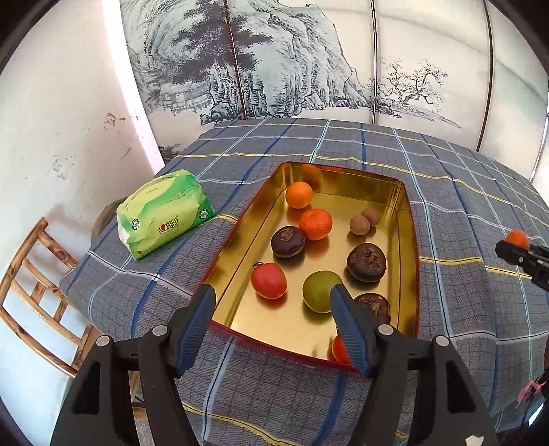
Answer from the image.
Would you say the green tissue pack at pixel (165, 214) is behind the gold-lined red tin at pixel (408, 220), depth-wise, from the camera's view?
Yes.
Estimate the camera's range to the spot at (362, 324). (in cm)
7.7 centimetres.
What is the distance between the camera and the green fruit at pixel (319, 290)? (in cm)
17.1 centimetres.
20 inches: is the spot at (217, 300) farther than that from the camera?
No.
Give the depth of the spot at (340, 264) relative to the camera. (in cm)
22.4 centimetres.
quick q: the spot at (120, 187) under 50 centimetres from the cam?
No.
